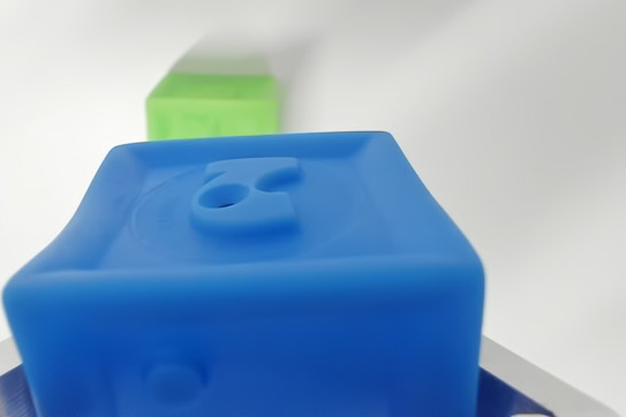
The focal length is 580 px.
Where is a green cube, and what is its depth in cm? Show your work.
Position in the image: (191, 105)
Endpoints: (146, 107), (277, 100)
Size in the image = √((277 - 146)² + (107 - 100)²) = 131 px
True size ≈ 5.4 cm
Depth = focal length · true size / size in the image = 580 · 5.4 / 131 = 23.9 cm
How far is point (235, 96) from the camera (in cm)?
25.0
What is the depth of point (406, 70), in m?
0.29
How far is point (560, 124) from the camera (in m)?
0.29
